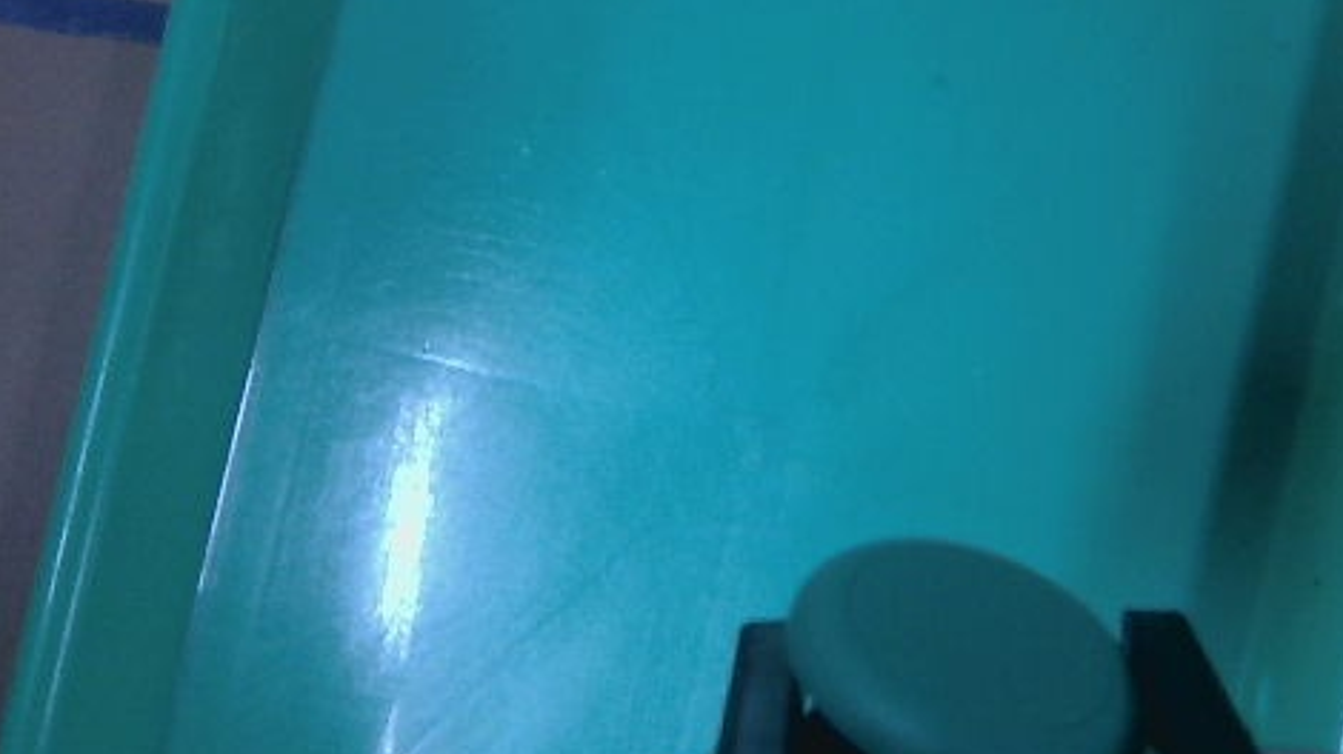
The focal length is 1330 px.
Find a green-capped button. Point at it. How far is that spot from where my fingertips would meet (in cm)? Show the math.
Where the fingertips would meet: at (960, 698), depth ≈ 16.0 cm
Green-capped button: at (944, 655), depth ≈ 13.8 cm
Ahead = object depth − fingertip depth = 13.8 − 16.0 = -2.2 cm
Right of the fingertips ≈ -0.3 cm
Down from the fingertips ≈ -1.3 cm
Straight-line distance = √(ahead² + right² + down²) = √((-2.2)² + (-0.3)² + (-1.3)²) = 2.6 cm
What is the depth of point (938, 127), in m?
0.27
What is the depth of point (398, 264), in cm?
27.5
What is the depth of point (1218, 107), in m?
0.26
